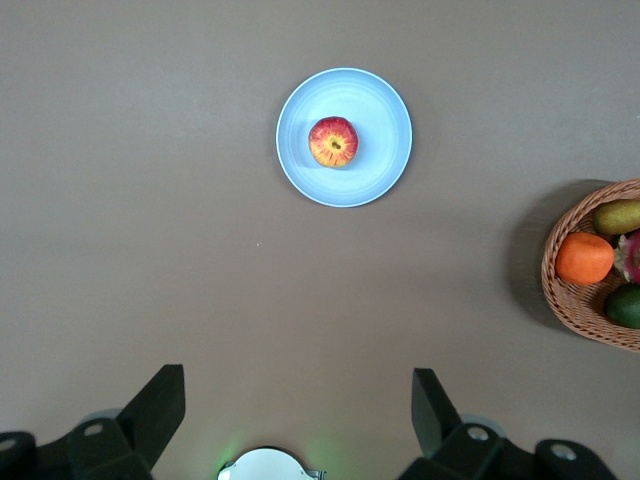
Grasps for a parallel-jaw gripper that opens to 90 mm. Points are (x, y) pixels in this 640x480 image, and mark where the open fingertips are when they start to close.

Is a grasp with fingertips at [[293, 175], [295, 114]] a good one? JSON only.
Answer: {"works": false, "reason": "misses"}

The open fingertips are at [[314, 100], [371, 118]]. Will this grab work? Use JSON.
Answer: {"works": false, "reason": "slips"}

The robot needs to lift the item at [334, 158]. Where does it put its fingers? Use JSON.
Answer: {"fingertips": [[306, 157], [361, 127]]}

